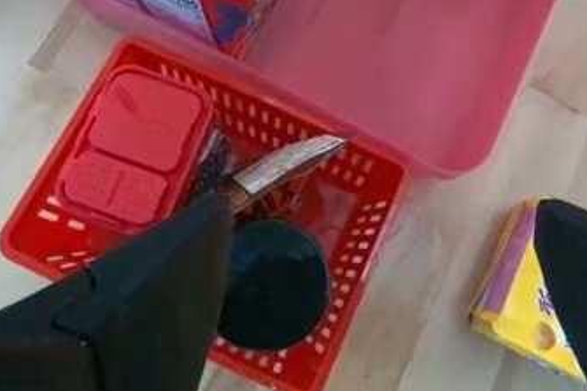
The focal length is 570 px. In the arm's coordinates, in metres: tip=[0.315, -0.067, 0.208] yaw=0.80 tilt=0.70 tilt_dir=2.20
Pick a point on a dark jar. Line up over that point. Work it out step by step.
Dark jar: pixel (269, 291)
Spot straight below the gripper: (329, 263)
Gap right in the image: about -0.020 m
Gap up in the image: about -0.010 m
Image right, in the arm's axes = (cos(yaw), sin(yaw)) = (cos(0.80), sin(0.80)) = (0.697, 0.717)
Image up, in the arm's axes = (-sin(yaw), cos(yaw)) = (-0.717, 0.697)
Move = gap right * image right + gap up * image up = -0.020 * (0.697, 0.717) + (-0.010) * (-0.717, 0.697) = (-0.007, -0.021) m
New position = tip + move = (0.315, -0.067) + (-0.007, -0.021) = (0.308, -0.088) m
Length of the move = sqrt((-0.007)^2 + (-0.021)^2) = 0.022 m
Already lined up (within 0.02 m)? 0.022 >= 0.02, so no
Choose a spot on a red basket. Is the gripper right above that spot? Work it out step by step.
Red basket: pixel (347, 178)
Spot straight below the gripper: (329, 263)
Gap right in the image: about 0.021 m
Gap up in the image: about 0.053 m
Image right, in the arm's axes = (cos(yaw), sin(yaw)) = (cos(0.80), sin(0.80)) = (0.697, 0.717)
Image up, in the arm's axes = (-sin(yaw), cos(yaw)) = (-0.717, 0.697)
Move = gap right * image right + gap up * image up = 0.021 * (0.697, 0.717) + 0.053 * (-0.717, 0.697) = (-0.023, 0.052) m
New position = tip + move = (0.315, -0.067) + (-0.023, 0.052) = (0.292, -0.015) m
Length of the move = sqrt((-0.023)^2 + 0.052^2) = 0.057 m
Lined up (within 0.02 m)? 0.057 >= 0.02, so no
